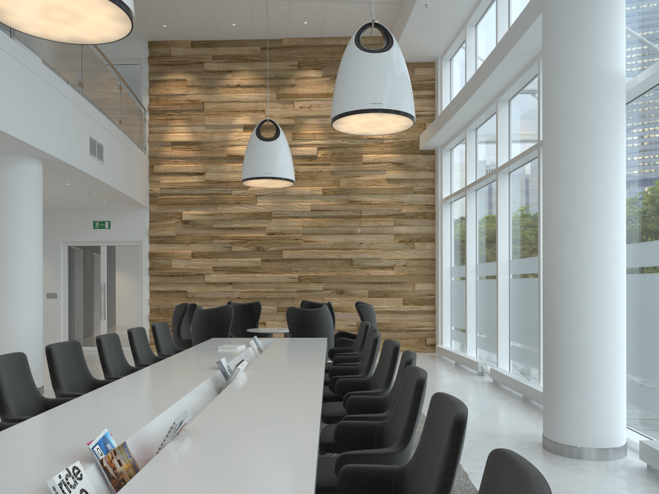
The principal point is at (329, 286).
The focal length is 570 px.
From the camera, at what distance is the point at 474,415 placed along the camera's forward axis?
246 inches

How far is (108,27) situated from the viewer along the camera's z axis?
12.0 feet

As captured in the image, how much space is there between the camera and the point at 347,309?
1211 centimetres

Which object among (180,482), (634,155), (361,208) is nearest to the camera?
(180,482)

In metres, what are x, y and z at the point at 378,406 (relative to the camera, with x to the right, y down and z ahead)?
(0.34, 0.85, 4.02)

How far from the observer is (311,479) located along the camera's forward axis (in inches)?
79.0

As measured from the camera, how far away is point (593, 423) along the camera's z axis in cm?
461

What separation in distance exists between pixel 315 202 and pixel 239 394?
8.95 metres

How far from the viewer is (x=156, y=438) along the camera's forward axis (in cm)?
282

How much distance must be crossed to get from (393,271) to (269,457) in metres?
10.0

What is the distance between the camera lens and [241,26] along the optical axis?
11623mm

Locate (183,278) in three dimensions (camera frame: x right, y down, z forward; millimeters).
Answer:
(-3156, -180, 12303)

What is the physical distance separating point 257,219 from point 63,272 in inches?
175

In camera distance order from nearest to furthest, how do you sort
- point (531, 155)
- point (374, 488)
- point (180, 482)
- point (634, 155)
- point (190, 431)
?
point (180, 482), point (374, 488), point (190, 431), point (634, 155), point (531, 155)

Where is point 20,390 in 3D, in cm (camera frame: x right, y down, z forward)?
(-205, 69, 380)

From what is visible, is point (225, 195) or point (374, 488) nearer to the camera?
point (374, 488)

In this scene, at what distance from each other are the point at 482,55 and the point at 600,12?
551cm

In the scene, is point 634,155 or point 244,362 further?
point 634,155

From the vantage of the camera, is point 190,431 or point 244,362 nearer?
point 190,431

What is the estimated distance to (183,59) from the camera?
482 inches

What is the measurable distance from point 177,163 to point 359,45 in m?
7.51

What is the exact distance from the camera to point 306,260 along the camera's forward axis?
1220cm

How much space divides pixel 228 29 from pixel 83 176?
197 inches
